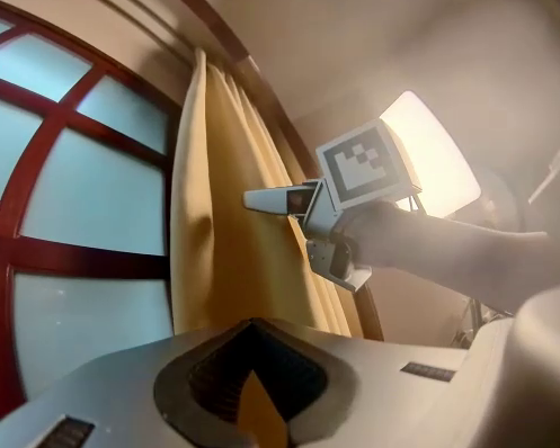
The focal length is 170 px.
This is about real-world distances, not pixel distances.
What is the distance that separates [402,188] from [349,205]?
1.76 inches

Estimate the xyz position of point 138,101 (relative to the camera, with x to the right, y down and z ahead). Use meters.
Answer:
(-0.357, -0.334, 0.299)

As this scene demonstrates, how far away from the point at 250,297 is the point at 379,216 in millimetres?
174

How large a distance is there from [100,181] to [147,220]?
10.6 centimetres

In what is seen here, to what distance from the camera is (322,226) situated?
0.166 metres

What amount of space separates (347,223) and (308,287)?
0.092m

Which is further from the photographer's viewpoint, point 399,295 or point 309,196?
point 399,295

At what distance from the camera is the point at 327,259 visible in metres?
0.172

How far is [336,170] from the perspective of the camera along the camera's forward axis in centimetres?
15.1

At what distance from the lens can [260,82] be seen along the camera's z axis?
1.969ft

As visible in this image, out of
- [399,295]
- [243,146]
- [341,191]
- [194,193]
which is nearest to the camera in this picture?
[341,191]

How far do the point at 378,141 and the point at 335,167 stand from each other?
0.142 ft

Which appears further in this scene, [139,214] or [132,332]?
[139,214]

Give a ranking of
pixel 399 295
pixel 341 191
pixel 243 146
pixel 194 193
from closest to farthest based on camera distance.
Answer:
pixel 341 191
pixel 194 193
pixel 243 146
pixel 399 295

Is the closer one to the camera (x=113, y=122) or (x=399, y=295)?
(x=113, y=122)

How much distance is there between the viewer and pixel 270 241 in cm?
22.1

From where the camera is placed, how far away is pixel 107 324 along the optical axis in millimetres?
129

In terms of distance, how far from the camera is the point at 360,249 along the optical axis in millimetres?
169

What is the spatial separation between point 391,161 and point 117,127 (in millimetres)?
463

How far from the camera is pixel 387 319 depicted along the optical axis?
2.883 ft

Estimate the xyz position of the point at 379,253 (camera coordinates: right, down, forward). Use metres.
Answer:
(0.100, 0.029, 0.161)

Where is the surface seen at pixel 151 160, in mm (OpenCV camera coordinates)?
(-277, -146, 299)

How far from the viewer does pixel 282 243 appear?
0.218 metres
